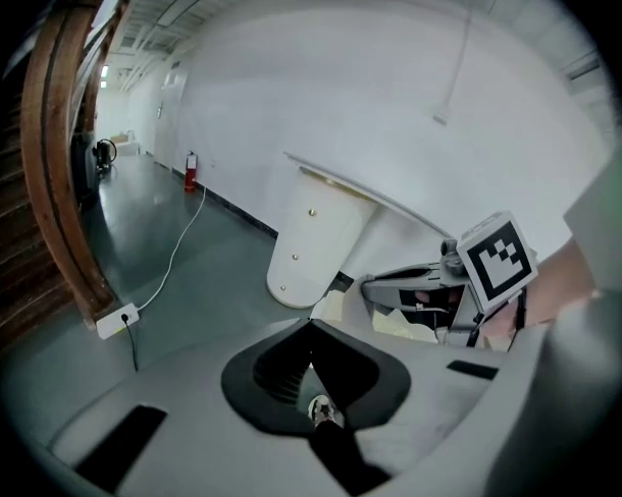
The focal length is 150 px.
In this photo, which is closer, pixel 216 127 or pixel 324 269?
pixel 324 269

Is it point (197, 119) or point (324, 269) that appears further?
point (197, 119)

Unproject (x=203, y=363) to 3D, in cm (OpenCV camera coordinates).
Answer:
(-4.8, 5.2, 5.1)

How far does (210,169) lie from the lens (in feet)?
4.585

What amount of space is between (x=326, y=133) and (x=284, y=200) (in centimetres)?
57.9

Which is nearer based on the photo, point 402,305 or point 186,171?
point 402,305

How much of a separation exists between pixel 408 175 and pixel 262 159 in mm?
1082

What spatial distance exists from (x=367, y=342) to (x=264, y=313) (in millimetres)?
826

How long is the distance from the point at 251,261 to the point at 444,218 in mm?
1310

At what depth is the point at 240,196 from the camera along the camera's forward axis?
1361 mm

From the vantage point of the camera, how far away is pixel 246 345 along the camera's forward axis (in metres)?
0.070

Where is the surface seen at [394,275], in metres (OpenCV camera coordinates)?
(0.121, 0.040, 0.207)

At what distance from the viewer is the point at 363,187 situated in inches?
17.30

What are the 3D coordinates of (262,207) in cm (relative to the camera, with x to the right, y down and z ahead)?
(-42.9, -36.6, 130.1)

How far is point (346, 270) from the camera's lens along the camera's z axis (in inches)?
46.88

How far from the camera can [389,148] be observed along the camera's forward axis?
0.753 meters

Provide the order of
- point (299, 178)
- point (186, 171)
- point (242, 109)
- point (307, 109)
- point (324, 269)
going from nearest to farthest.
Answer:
point (299, 178), point (324, 269), point (307, 109), point (242, 109), point (186, 171)

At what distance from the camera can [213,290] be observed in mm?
768

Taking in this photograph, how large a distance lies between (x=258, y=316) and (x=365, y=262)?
0.806 m

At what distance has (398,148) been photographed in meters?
0.733

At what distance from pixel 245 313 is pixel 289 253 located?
40.8 centimetres

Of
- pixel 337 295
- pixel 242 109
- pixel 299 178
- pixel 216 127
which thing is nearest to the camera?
pixel 337 295

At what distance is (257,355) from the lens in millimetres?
61
